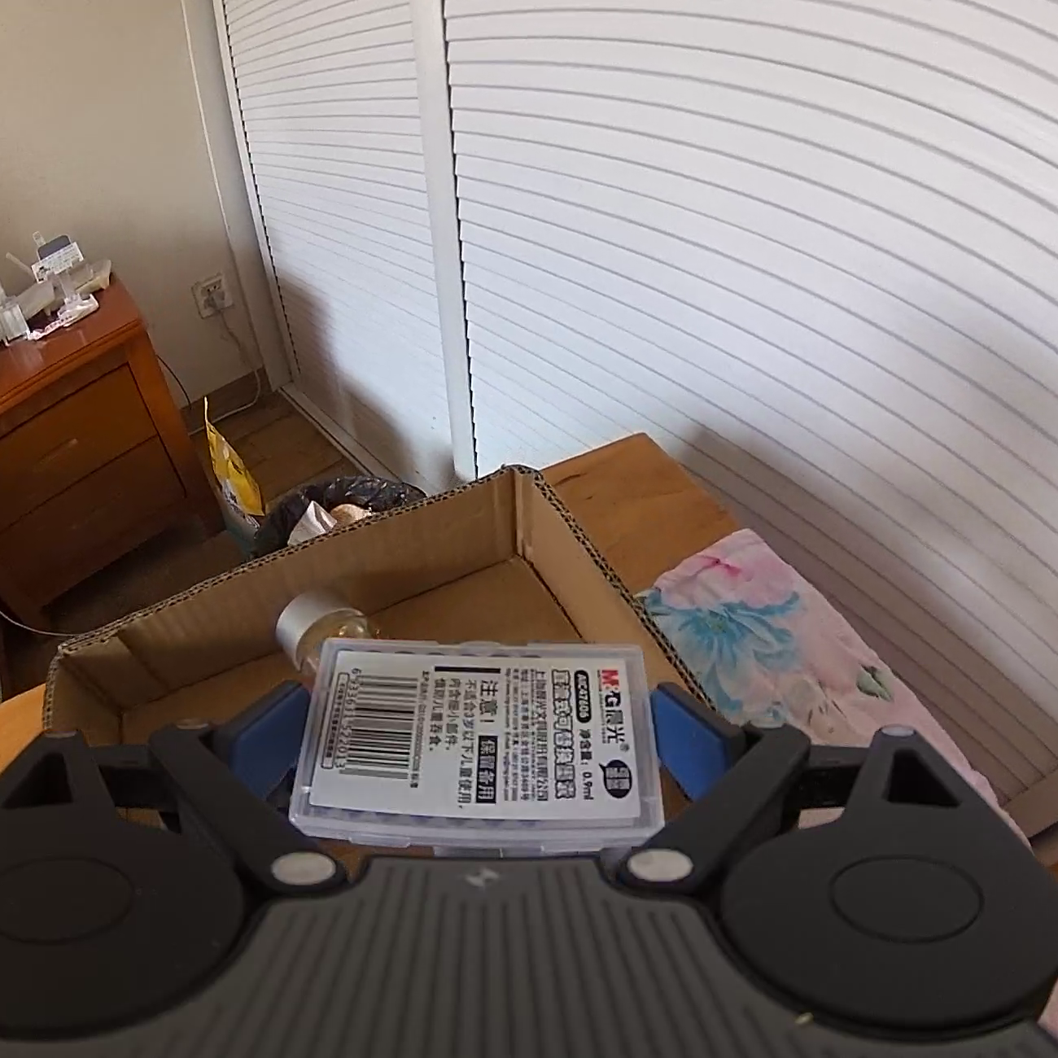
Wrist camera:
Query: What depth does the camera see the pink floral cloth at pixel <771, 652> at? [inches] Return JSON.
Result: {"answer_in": 11.2}
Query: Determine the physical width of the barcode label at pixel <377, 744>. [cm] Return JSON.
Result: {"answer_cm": 1.7}
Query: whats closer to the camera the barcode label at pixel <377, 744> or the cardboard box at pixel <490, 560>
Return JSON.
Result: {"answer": "barcode label"}
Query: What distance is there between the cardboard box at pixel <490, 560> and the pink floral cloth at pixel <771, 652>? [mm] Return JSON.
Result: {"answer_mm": 157}
